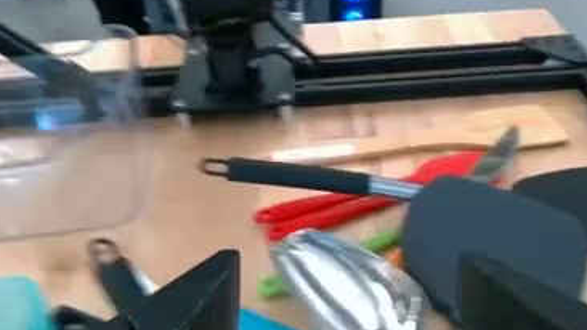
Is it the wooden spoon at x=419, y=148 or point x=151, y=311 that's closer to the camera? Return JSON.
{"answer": "point x=151, y=311"}
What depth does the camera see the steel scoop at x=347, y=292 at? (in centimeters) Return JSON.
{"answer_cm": 33.5}
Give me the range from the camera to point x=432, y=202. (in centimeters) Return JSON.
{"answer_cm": 38.5}
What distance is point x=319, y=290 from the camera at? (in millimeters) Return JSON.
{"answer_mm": 340}
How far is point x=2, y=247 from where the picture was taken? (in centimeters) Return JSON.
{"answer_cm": 43.8}
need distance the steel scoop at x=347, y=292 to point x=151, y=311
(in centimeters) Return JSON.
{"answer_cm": 27.3}
